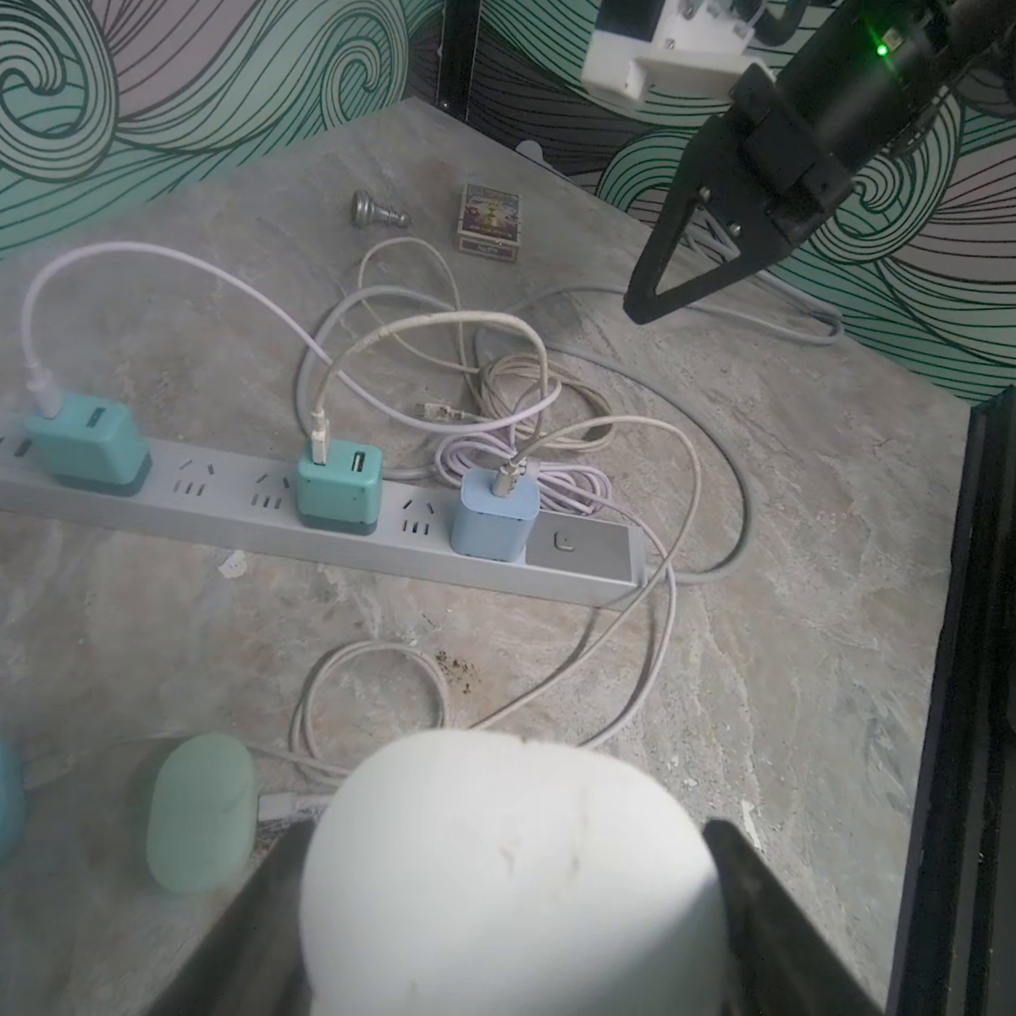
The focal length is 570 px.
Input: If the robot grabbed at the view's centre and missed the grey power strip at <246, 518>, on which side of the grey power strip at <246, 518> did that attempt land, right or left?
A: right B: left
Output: A
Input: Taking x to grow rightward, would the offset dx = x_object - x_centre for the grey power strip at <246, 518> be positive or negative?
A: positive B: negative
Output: B
